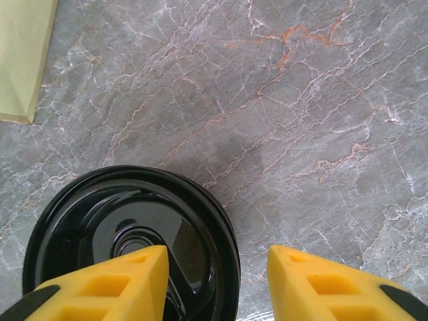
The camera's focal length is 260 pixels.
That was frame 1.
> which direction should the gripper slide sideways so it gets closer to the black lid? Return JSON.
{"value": "left"}
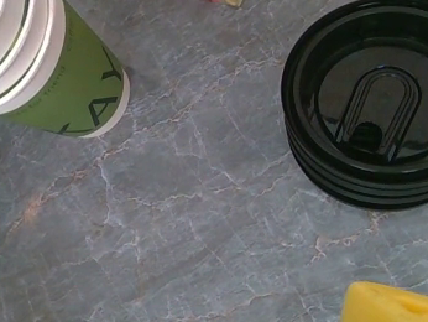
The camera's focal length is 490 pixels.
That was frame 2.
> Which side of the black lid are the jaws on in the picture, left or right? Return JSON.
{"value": "left"}
